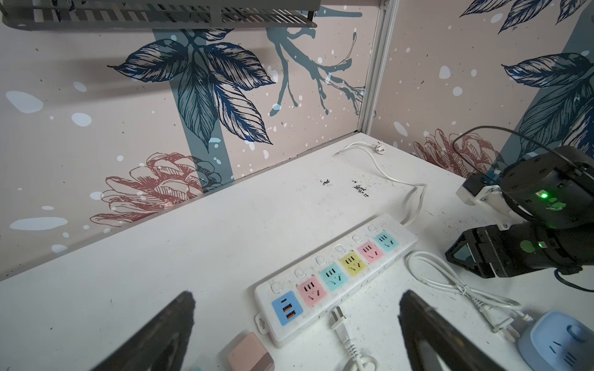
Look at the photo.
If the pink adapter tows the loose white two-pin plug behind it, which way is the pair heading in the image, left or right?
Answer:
Left
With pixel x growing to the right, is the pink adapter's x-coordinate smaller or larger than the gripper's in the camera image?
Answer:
Smaller
